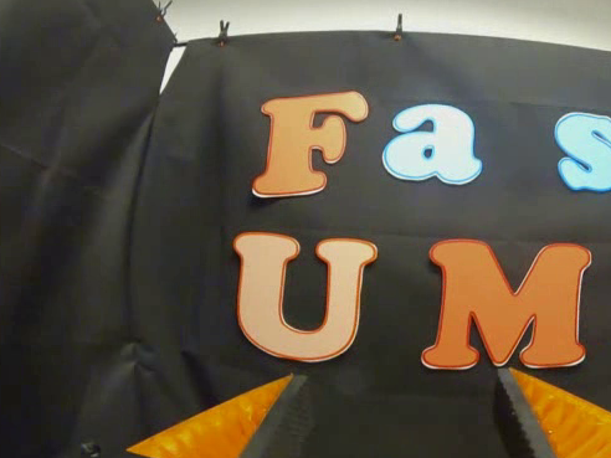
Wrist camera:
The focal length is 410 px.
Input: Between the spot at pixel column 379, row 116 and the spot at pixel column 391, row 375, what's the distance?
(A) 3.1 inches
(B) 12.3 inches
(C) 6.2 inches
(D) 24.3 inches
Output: (D)
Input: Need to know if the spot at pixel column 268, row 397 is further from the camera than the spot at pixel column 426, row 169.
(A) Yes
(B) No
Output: (B)
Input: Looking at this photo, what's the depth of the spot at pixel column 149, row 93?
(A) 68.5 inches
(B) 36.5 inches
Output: (B)
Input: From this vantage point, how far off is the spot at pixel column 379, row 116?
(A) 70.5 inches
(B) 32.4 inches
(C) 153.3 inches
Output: (B)
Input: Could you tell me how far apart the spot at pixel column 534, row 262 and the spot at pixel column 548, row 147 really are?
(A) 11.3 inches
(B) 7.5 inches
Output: (A)
